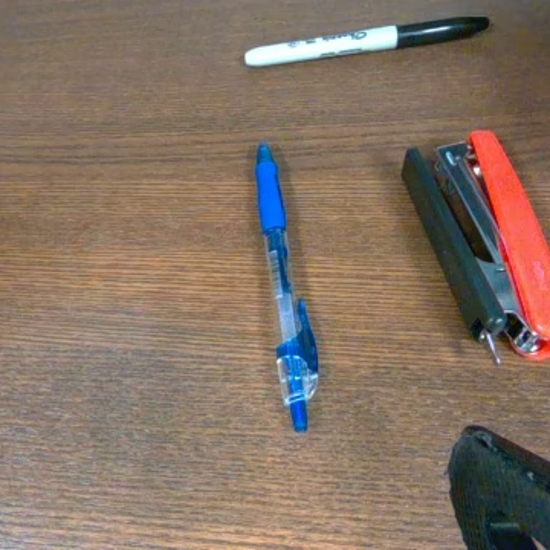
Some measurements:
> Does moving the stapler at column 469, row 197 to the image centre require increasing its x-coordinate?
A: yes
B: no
B
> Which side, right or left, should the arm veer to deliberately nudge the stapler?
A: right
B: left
A
